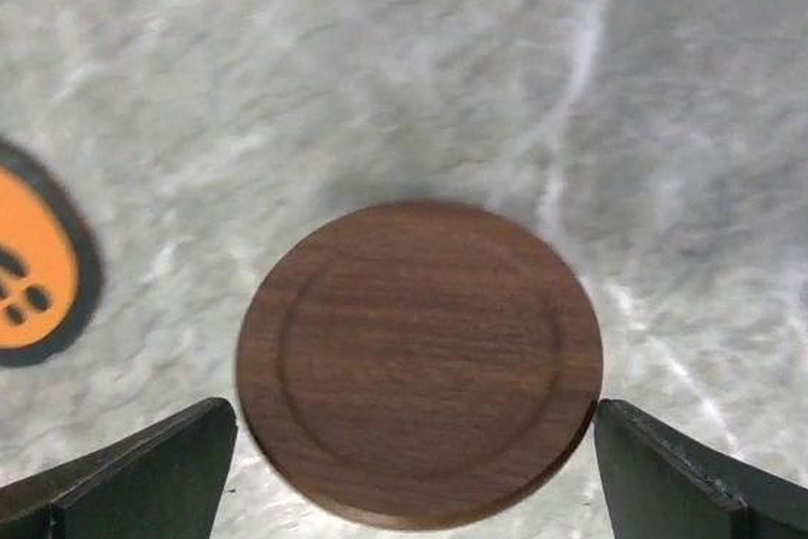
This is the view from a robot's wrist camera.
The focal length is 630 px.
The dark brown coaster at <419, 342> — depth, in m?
0.142
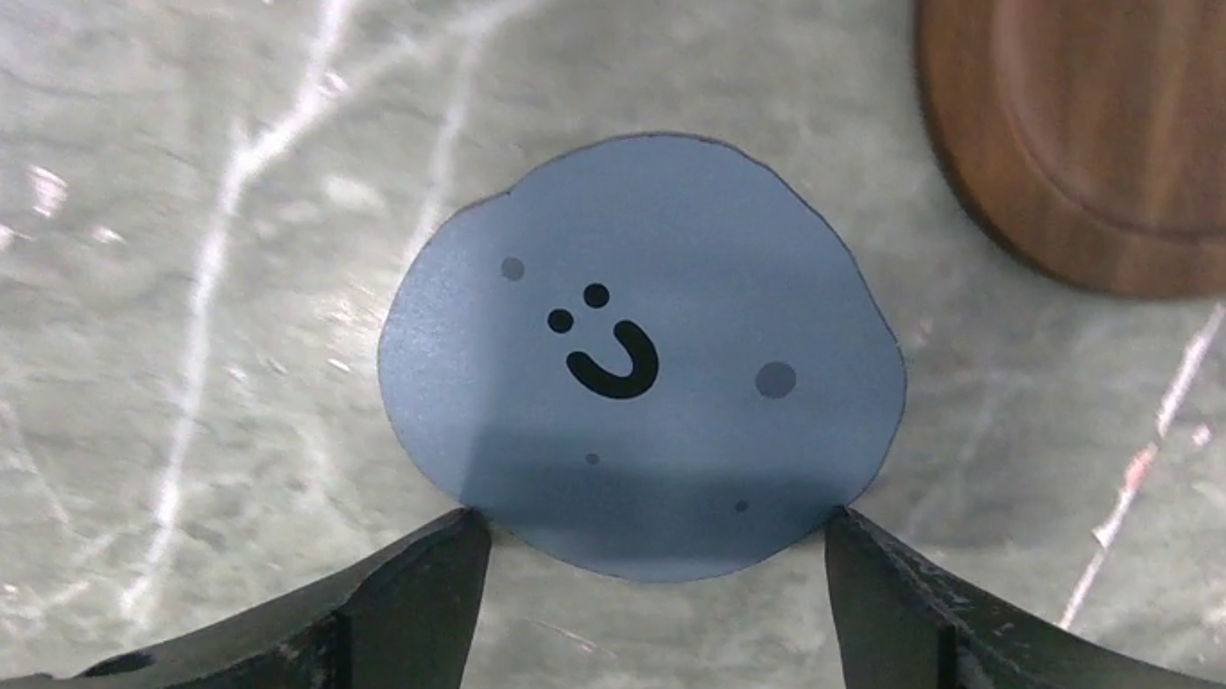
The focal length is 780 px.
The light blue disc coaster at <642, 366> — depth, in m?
0.133
